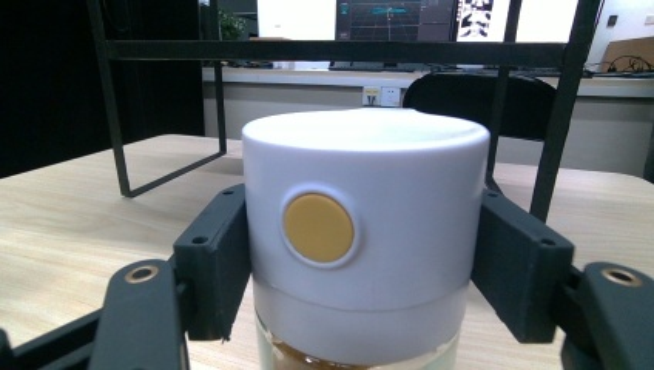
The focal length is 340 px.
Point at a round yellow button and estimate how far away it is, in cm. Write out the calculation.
Position in the image: (318, 227)
Opposite edges: (292, 201), (344, 253)
Span in pixels = √((344 − 292)² + (253 − 201)²) = 74 px
Physical span ≈ 1.5 cm
Distance = focal length × physical span / span in pixels = 340 × 1.5 / 74 = 6.9 cm
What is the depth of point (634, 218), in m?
0.382
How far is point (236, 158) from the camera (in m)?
0.604
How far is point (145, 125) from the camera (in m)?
1.496
